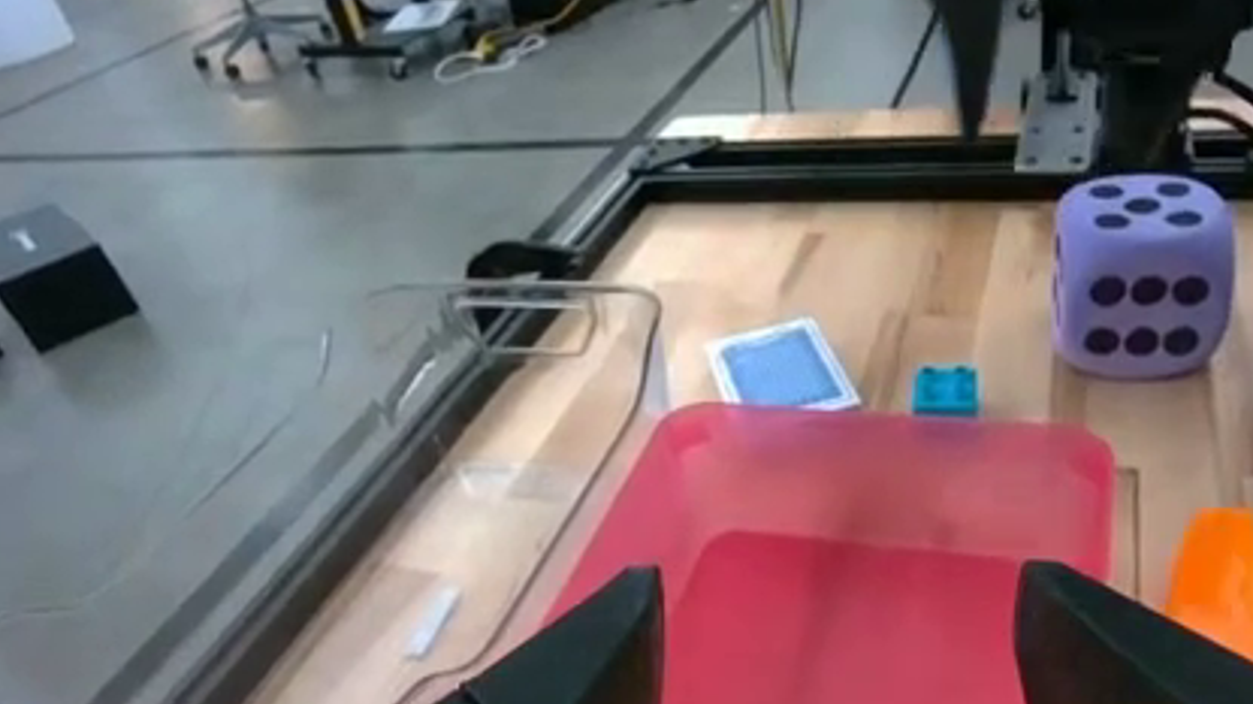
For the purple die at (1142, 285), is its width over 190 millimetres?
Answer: no
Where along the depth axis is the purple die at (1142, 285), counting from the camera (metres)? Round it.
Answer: 0.46
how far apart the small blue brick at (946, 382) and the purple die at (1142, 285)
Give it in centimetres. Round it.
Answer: 10
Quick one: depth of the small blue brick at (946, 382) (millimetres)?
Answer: 491
